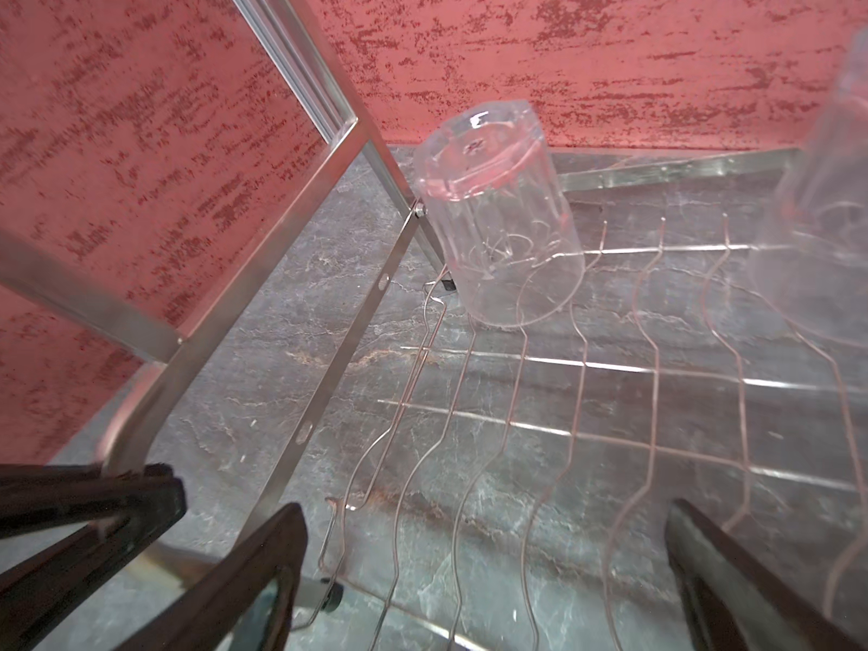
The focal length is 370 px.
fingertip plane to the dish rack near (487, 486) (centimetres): 9.6
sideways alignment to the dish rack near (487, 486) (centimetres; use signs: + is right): 0.7
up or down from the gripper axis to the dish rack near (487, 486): down
